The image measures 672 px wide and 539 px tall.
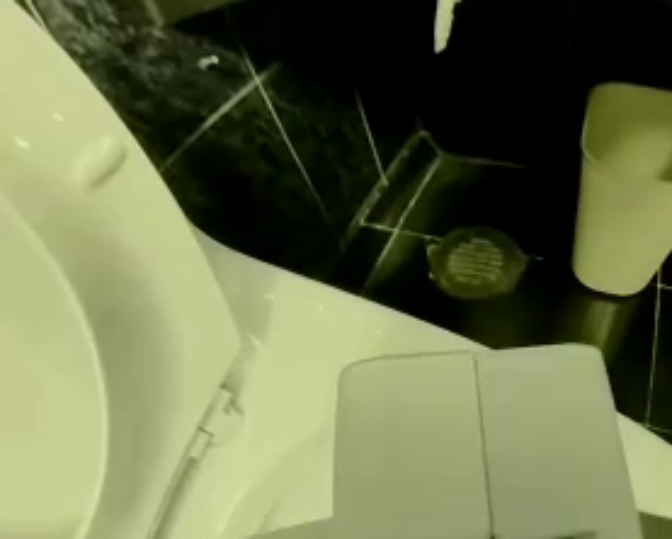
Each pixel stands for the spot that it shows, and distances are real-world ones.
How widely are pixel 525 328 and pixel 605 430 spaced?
0.645 meters

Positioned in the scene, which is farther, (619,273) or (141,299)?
(619,273)

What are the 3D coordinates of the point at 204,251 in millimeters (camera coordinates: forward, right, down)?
(402, -137, -20)

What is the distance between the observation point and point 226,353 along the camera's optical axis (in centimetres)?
25.2

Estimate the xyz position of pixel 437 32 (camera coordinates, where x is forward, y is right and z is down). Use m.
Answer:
(0.250, 0.064, -0.180)

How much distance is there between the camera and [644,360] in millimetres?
474

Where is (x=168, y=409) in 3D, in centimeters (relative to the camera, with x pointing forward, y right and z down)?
(22.0, -10.5, 8.0)

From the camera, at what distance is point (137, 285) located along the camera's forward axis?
20.8cm

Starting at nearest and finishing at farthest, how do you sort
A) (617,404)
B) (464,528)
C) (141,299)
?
1. (464,528)
2. (141,299)
3. (617,404)

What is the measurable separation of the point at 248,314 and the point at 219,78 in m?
0.388

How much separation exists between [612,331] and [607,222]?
0.230m

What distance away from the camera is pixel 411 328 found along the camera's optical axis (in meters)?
0.265

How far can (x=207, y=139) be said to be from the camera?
0.553m

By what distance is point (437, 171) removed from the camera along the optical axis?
3.246ft

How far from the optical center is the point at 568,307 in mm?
603

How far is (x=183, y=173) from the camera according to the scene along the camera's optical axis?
53.6 centimetres

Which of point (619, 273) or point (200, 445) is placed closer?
point (200, 445)

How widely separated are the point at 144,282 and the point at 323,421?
0.143 metres

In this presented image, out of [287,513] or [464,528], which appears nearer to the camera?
[464,528]

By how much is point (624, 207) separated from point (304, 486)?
527mm

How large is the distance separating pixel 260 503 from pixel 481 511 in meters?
0.247

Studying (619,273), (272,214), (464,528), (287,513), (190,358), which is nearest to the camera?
(464,528)

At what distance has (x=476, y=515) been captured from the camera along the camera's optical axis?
2.07 inches
